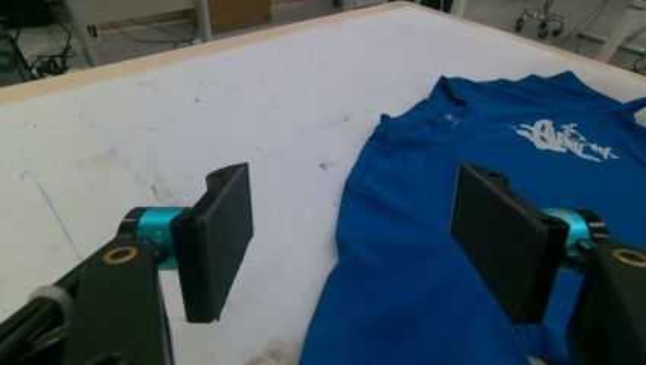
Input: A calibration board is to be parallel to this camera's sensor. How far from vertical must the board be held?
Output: 41 degrees
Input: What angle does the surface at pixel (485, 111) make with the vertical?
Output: 83 degrees
